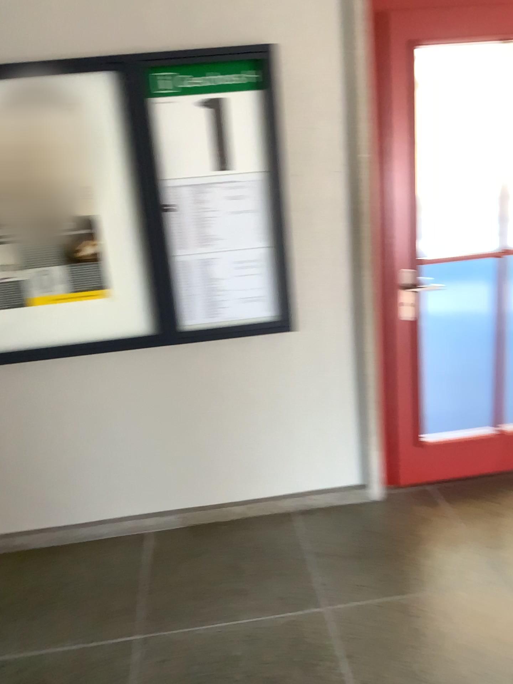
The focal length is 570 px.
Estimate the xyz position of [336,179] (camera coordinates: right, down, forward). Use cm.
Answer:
(33, -64, 235)

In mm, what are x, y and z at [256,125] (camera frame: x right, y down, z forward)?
(5, -827, 2256)

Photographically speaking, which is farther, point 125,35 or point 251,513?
point 251,513

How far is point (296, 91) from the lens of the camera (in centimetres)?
226

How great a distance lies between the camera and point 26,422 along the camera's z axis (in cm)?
251

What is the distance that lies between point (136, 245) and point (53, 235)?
1.09 feet

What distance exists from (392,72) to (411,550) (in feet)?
6.36

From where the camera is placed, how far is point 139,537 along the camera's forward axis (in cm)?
259

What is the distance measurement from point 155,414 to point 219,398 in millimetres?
296

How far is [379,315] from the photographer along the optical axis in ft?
8.34

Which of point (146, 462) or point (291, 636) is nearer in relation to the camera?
point (291, 636)

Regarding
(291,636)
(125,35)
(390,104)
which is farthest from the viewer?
(390,104)

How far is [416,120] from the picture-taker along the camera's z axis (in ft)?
7.61

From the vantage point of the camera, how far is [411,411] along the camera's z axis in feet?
8.81

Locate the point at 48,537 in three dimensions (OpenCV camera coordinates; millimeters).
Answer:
(-944, 922, 2596)

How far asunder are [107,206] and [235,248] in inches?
21.5

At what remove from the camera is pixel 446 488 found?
2768mm

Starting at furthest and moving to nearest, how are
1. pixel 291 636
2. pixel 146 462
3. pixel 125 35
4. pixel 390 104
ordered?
pixel 146 462 > pixel 390 104 > pixel 125 35 > pixel 291 636

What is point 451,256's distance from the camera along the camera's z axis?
254 centimetres

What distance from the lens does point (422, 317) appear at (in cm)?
259

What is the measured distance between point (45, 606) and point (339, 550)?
46.5 inches

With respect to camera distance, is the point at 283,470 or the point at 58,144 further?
the point at 283,470

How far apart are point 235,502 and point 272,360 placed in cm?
71
